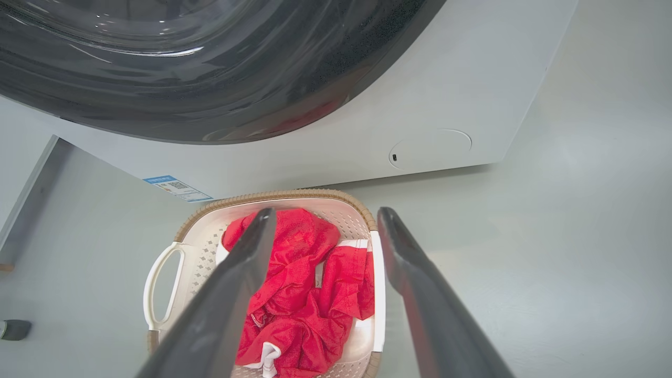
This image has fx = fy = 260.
From the surface at (493, 30) to the surface at (218, 14) it is 24.8 cm.
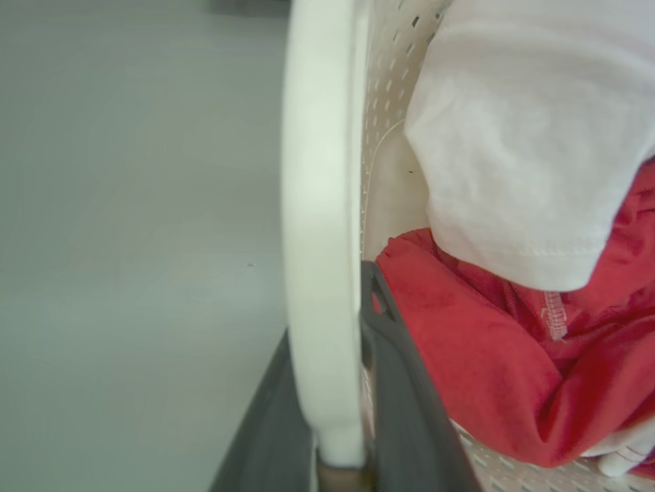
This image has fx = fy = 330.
From the surface at (163, 70) to the surface at (6, 426) it is 26.8 cm.
